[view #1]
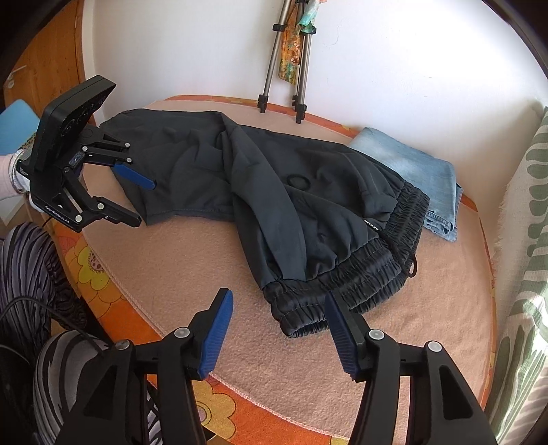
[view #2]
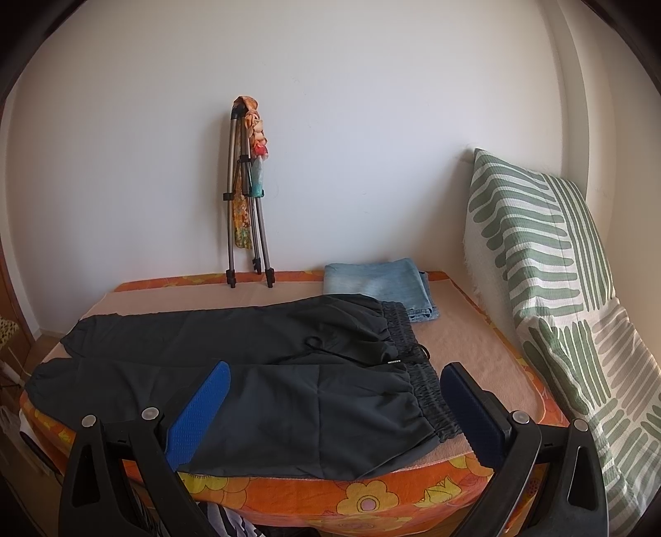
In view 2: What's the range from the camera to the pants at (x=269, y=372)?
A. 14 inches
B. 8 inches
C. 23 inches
A

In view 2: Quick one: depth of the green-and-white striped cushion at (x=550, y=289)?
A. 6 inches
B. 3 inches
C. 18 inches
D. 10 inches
C

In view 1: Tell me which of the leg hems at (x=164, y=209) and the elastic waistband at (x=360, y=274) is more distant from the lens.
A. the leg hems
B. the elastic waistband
A

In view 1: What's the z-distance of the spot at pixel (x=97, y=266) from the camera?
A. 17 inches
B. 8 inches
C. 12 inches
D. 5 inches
B

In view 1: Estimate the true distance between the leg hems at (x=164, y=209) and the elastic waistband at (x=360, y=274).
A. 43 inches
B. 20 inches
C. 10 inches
C

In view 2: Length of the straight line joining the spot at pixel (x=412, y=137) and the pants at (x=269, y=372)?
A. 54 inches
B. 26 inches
B

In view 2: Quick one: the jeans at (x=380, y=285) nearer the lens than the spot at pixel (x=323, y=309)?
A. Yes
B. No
B

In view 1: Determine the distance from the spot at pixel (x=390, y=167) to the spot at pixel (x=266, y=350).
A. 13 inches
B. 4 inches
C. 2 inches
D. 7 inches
A

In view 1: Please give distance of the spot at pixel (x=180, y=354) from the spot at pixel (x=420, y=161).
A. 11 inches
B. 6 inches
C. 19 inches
C

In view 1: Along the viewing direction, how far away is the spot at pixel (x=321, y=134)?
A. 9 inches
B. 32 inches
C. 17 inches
C

